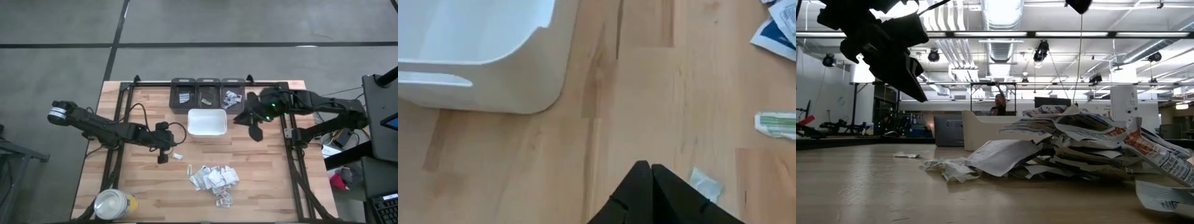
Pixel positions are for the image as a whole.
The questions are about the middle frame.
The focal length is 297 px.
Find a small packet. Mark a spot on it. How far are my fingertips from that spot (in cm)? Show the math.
Where the fingertips would meet: pixel (654, 176), depth: about 11.0 cm
Small packet: pixel (705, 184), depth: about 19.6 cm
Ahead = object depth - fingertip depth = 19.6 - 11.0 = 8.6 cm
Right of the fingertips: about 4.2 cm
Down from the fingertips: about 2.1 cm
Total distance = sqrt(ahead^2 + right^2 + down^2) = sqrt(8.6^2 + 4.2^2 + 2.1^2) = 9.8 cm
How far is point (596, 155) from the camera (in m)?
0.21
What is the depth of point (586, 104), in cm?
22.1
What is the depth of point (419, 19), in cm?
23.6
